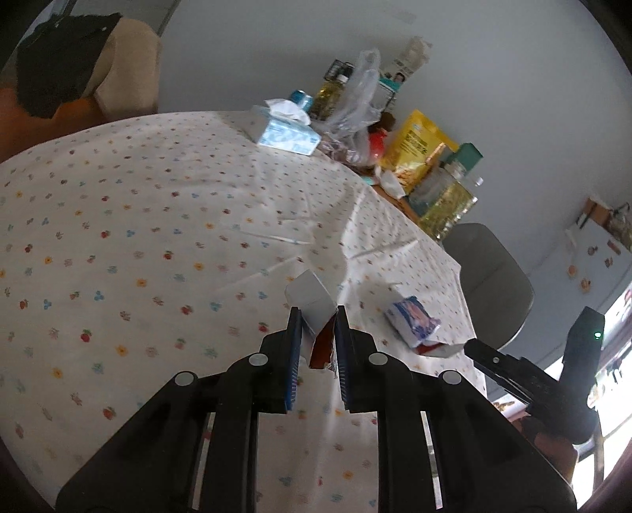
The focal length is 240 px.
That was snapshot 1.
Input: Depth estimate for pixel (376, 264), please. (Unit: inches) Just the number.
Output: 12.9
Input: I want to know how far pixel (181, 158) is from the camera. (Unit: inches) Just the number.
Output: 9.7
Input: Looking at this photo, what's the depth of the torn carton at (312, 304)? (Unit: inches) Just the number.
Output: 4.8
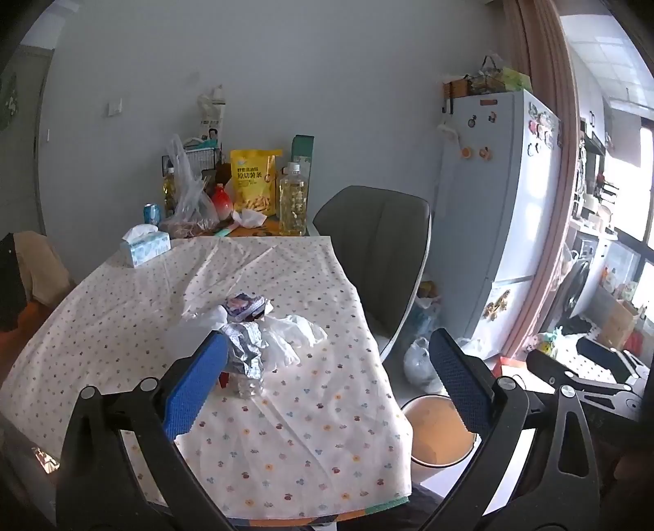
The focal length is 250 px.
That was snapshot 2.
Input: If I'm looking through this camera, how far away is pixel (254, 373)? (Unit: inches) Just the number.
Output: 9.7
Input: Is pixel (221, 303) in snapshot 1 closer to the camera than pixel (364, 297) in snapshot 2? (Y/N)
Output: Y
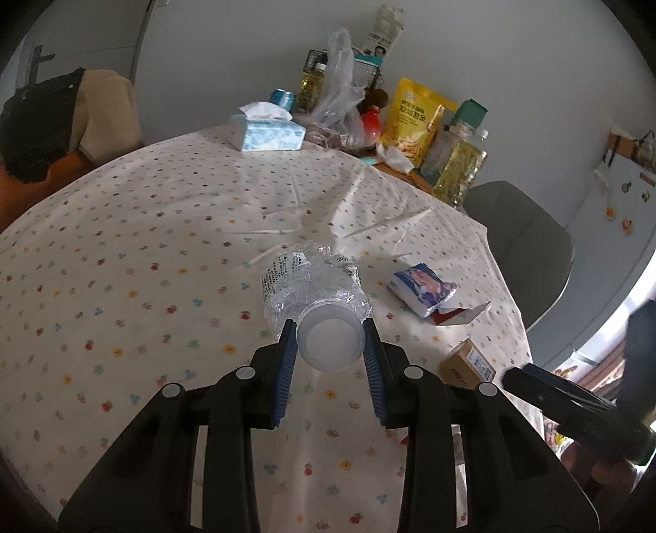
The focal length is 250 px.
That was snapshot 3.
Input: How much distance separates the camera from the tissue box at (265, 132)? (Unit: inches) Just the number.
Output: 16.2
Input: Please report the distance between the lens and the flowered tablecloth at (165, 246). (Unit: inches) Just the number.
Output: 7.6
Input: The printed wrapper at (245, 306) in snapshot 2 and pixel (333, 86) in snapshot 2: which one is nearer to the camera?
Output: printed wrapper at (245, 306) in snapshot 2
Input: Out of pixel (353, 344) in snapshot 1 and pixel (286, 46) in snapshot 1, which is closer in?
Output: pixel (353, 344) in snapshot 1
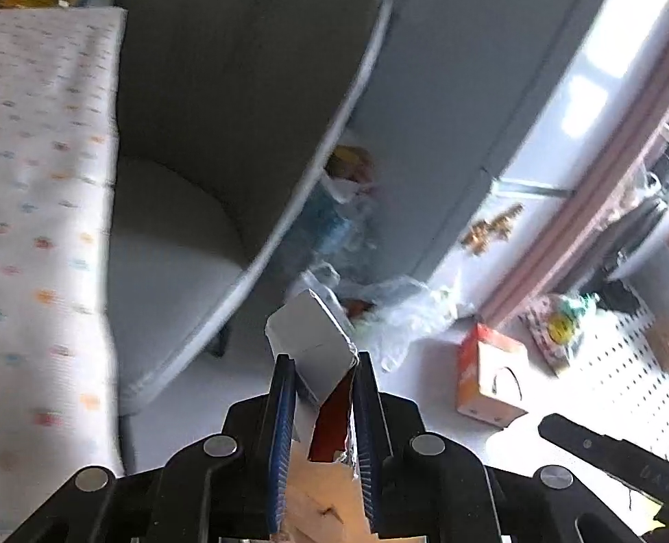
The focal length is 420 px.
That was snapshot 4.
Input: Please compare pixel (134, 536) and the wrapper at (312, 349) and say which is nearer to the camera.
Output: pixel (134, 536)
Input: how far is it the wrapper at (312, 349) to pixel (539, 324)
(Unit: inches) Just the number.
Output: 61.4
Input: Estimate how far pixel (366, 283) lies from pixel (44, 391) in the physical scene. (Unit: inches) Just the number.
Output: 40.2
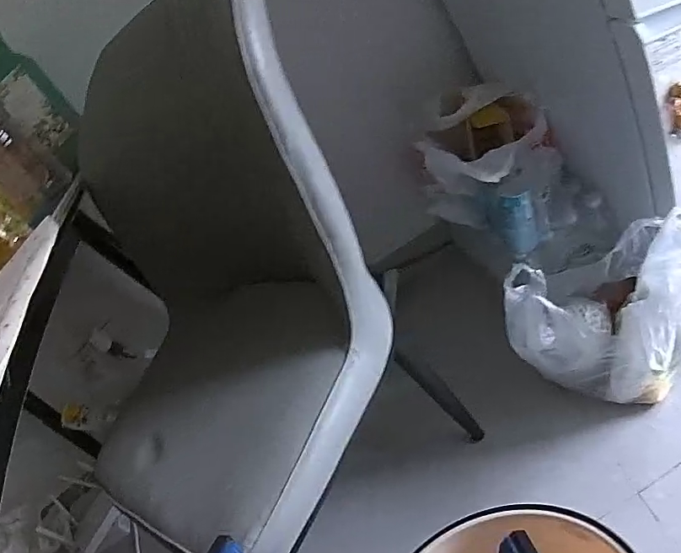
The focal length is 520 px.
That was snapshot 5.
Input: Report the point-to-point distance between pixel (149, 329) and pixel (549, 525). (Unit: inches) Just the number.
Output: 42.7
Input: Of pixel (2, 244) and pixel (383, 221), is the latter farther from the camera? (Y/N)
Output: Y
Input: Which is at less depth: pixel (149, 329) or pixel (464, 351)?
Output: pixel (464, 351)
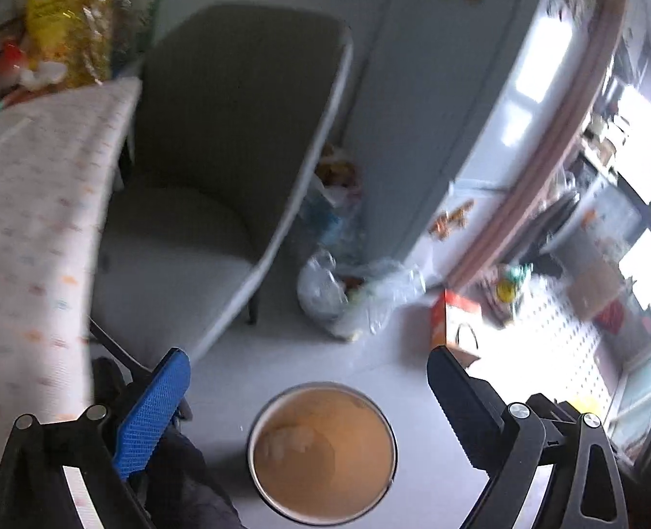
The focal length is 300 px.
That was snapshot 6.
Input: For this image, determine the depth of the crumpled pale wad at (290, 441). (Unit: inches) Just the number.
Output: 22.2
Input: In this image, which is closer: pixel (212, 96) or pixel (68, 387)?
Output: pixel (68, 387)
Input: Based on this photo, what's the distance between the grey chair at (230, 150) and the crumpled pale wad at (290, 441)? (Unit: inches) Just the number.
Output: 25.3
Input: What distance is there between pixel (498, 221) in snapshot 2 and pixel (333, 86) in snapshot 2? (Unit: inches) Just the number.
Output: 38.2
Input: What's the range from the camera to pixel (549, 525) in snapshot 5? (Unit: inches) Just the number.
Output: 14.2
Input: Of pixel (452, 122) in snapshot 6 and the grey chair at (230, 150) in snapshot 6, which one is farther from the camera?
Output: pixel (452, 122) in snapshot 6
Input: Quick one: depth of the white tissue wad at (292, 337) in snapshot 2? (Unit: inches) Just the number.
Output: 13.0
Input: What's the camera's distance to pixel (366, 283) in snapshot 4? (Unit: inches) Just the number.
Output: 44.5
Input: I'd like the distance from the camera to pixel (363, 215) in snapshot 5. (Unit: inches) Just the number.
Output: 48.2
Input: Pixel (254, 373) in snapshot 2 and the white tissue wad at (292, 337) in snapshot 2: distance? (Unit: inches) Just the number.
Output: 3.7
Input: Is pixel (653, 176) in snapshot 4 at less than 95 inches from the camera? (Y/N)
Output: Y
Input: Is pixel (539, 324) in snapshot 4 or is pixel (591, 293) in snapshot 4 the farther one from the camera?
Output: pixel (591, 293) in snapshot 4
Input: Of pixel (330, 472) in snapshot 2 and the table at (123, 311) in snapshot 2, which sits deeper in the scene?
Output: table at (123, 311) in snapshot 2
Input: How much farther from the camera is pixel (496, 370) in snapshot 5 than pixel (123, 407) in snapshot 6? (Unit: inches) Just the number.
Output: 36.2
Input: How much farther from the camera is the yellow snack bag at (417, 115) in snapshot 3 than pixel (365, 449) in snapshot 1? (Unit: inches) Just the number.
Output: 21.0
